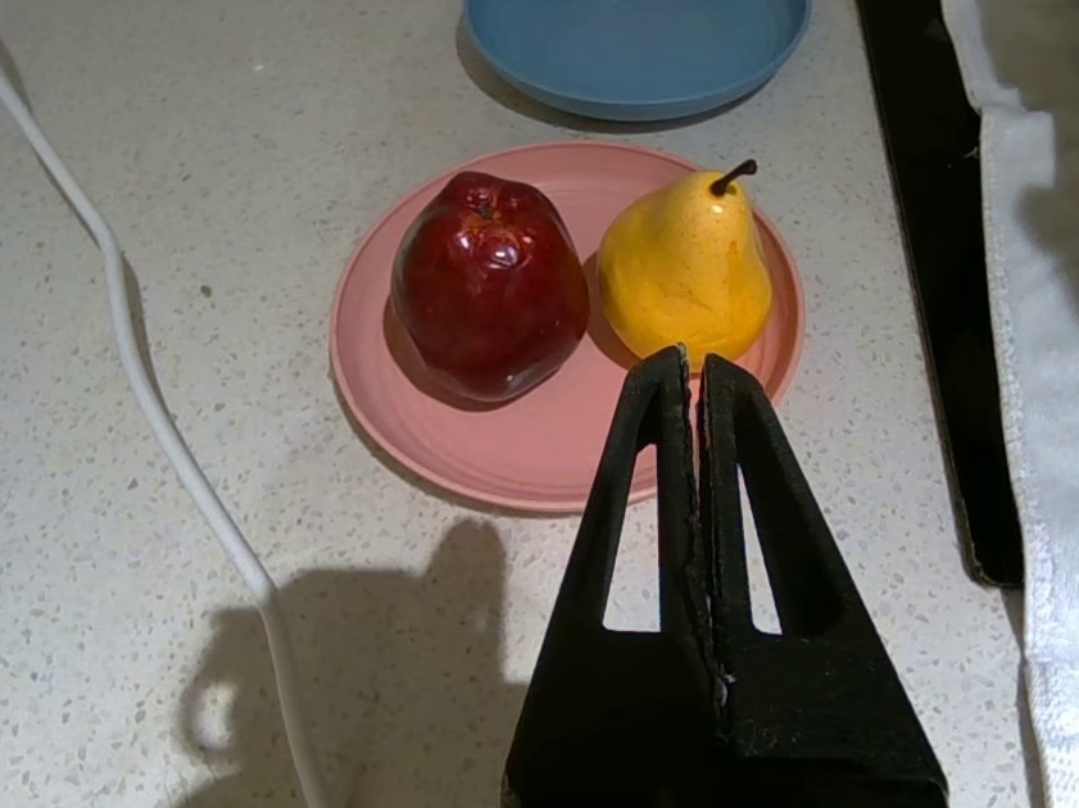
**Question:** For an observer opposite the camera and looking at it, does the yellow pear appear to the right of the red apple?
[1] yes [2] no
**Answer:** [2] no

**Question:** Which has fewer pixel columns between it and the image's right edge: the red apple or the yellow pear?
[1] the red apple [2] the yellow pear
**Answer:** [2] the yellow pear

